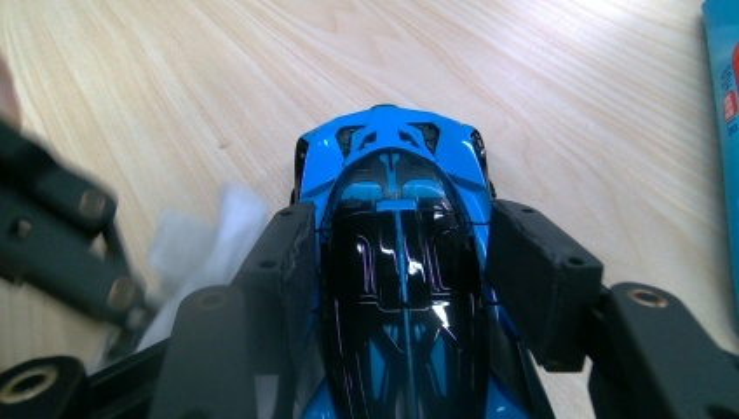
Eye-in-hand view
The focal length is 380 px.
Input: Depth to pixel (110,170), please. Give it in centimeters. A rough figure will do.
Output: Close to 17 centimeters.
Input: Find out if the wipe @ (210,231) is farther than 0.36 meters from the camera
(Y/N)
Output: N
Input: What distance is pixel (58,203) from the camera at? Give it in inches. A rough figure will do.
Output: Pixel (58,203) sits about 3 inches away.
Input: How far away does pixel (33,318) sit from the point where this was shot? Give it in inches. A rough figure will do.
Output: Approximately 5 inches.
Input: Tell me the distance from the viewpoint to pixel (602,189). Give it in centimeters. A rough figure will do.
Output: 15 centimeters, roughly.
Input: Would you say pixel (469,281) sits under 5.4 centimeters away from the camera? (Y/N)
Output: N
